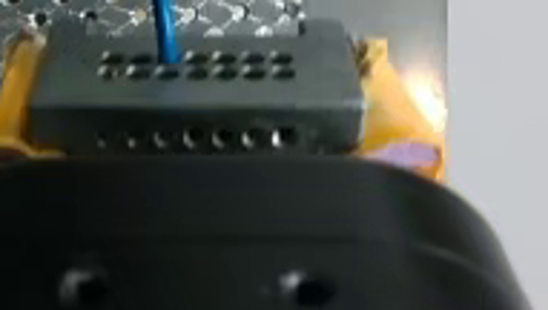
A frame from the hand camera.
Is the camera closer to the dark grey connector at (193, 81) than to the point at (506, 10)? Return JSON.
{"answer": true}
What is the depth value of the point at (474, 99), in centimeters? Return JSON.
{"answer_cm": 36.8}
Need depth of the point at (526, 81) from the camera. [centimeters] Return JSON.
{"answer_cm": 37.0}
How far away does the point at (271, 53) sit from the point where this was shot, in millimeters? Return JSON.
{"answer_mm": 121}
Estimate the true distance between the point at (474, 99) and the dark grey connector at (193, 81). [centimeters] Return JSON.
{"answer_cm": 27.1}
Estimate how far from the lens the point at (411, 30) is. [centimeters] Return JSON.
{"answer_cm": 34.9}
